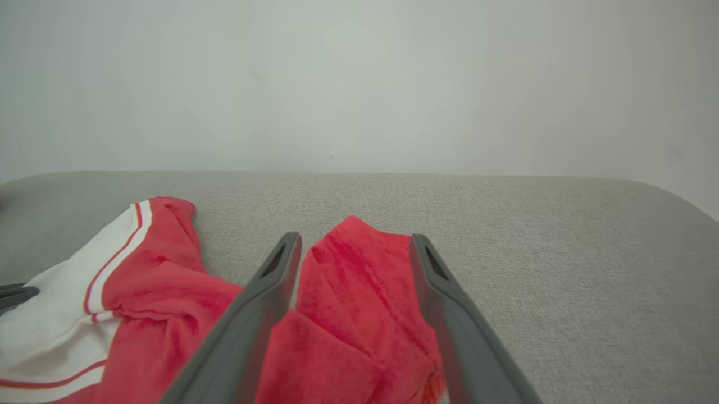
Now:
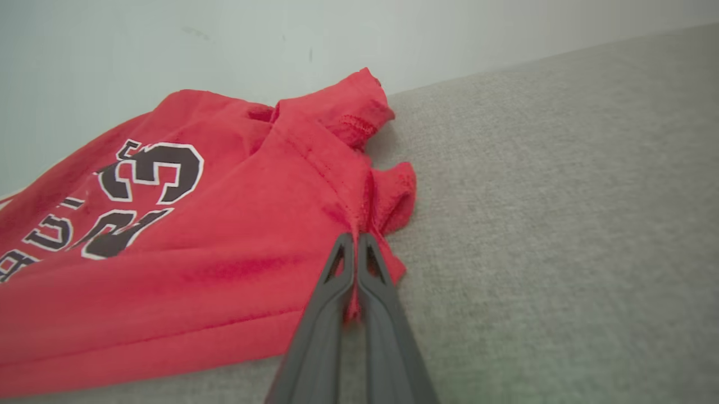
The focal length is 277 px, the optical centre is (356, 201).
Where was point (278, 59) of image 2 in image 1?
[316, 114]
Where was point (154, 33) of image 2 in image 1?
[225, 71]
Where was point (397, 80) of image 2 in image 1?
[403, 153]
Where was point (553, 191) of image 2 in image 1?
[470, 268]
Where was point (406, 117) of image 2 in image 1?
[404, 200]
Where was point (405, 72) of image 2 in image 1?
[410, 148]
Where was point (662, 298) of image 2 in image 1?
[500, 329]
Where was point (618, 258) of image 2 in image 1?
[488, 308]
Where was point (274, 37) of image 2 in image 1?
[318, 99]
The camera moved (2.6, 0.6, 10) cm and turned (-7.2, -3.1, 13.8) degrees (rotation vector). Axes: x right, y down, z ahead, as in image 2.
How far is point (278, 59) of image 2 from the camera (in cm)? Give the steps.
Same point in image 1: (316, 114)
Lens distortion: small
Without the rotation = (316, 114) rotated by (7.2, 3.1, -13.8) degrees = (305, 86)
Disparity in x = 305 - 278 = 27 px
Pixels from centre = 305 - 356 = -51 px
Depth = (focal length · move right - pixels from centre · move ahead) / disparity = (277 · 2.6 - (-51) · 10) / 27 = (720.2 - (-510)) / 27 = 1230.2 / 27 = 45.6 cm
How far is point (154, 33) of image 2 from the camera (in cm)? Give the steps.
Same point in image 1: (225, 71)
Lens distortion: too large to triangulate
Depth by eye ≈ 41.5 cm
